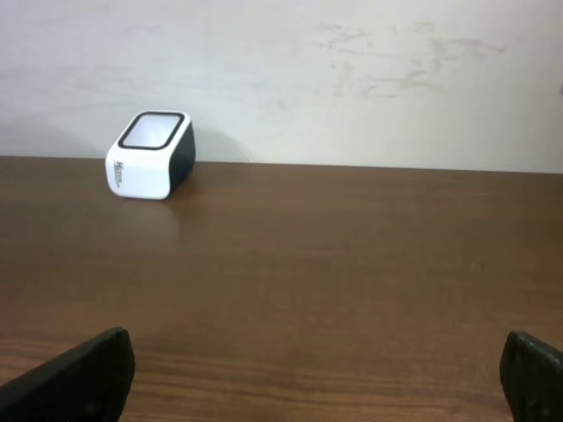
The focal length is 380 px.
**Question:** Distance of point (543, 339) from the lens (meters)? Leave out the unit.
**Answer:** 0.299

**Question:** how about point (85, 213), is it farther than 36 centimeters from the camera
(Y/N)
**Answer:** Y

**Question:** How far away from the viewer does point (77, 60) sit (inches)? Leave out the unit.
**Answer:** 23.9

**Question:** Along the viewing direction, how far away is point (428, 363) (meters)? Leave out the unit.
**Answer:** 0.285

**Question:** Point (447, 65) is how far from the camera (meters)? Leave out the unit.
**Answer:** 0.536

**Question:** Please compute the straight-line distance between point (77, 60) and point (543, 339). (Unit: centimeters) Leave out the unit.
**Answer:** 69.9

